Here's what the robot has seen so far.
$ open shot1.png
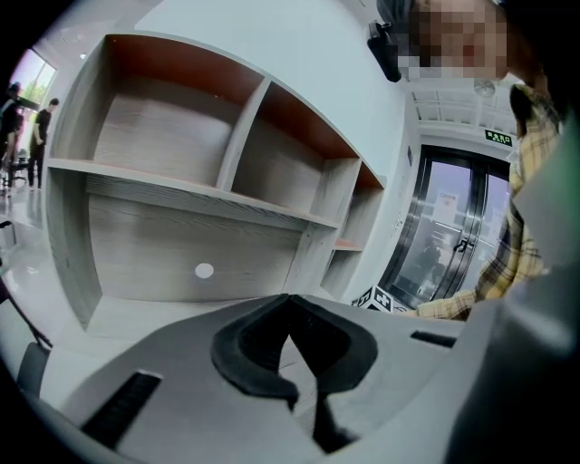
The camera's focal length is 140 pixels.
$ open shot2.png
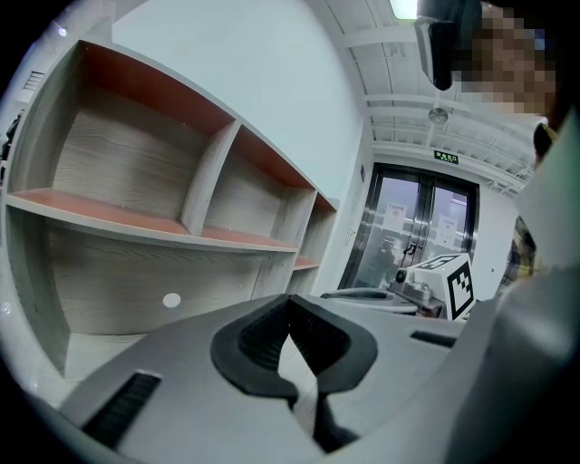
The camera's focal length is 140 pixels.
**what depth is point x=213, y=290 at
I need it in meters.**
0.382

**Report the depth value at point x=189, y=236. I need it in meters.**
0.183

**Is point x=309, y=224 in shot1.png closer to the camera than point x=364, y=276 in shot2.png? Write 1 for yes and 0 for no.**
1

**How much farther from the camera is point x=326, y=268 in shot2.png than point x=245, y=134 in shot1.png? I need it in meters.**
1.185

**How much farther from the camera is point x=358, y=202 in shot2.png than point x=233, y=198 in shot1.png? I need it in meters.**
1.587

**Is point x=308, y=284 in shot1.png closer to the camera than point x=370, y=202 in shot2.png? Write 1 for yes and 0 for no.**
1

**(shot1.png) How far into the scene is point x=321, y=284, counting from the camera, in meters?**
0.703

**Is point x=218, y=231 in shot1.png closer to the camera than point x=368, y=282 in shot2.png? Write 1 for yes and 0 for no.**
1

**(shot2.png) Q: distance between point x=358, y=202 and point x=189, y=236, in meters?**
2.004

